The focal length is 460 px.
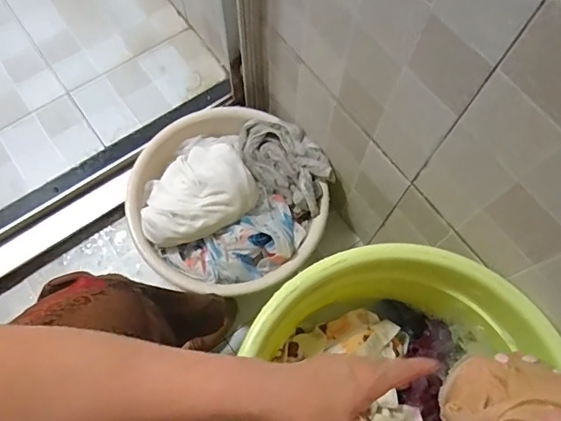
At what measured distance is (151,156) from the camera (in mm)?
778

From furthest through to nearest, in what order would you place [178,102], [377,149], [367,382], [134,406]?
[178,102] → [377,149] → [367,382] → [134,406]

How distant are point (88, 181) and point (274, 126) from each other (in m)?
0.344

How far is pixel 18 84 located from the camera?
3.010ft

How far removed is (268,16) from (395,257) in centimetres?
38.1

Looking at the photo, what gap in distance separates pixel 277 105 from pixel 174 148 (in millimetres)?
195

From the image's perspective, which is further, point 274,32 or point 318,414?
point 274,32

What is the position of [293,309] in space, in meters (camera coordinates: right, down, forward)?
(0.015, 0.115, 0.531)

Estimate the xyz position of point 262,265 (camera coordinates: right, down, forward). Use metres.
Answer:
(-0.028, 0.086, 0.715)

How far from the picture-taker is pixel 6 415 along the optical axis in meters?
0.273

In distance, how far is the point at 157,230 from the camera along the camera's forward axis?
0.691 metres

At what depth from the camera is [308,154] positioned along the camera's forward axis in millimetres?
747

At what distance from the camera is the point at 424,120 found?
1.555ft

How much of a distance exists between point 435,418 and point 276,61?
54.6 centimetres

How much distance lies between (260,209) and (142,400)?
453mm

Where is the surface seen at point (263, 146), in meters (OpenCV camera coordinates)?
(-0.029, -0.107, 0.768)

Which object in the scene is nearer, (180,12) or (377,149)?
(377,149)

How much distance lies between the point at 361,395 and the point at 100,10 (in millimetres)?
993

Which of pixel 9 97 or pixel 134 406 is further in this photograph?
pixel 9 97

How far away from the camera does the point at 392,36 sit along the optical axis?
44.4 cm

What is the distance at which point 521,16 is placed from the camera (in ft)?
1.042

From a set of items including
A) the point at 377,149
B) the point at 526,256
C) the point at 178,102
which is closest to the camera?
the point at 526,256

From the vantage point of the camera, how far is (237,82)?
82.2 cm
